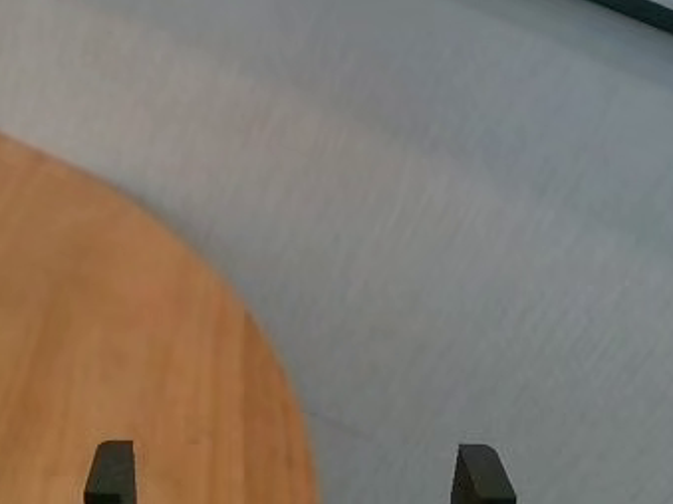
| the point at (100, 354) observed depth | 40.1 centimetres |
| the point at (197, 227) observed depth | 58.4 centimetres |
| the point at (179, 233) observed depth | 58.7 centimetres |
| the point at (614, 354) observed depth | 57.1 centimetres |
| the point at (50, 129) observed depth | 57.1 centimetres |
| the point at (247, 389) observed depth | 42.4 centimetres |
